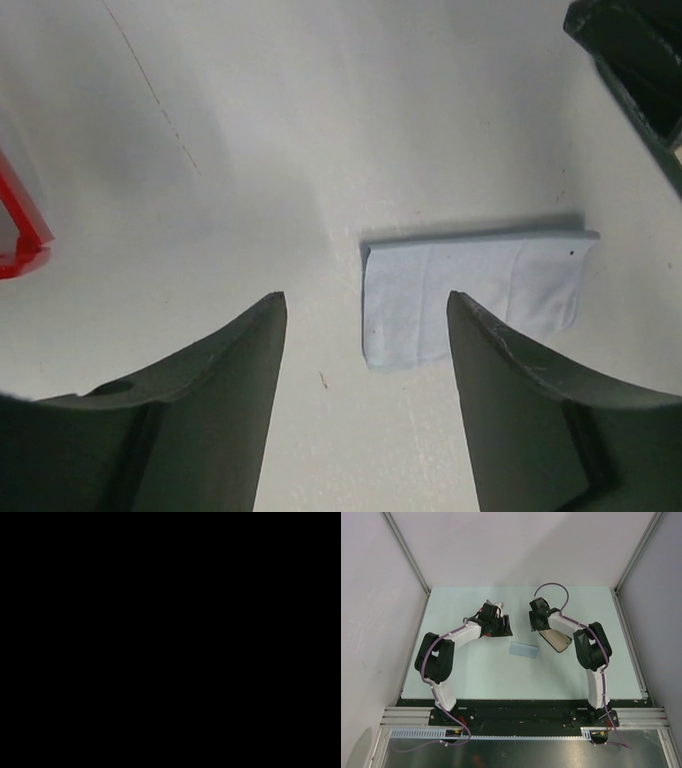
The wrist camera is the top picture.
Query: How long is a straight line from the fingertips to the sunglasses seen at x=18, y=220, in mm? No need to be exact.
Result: 104 millimetres in a straight line.
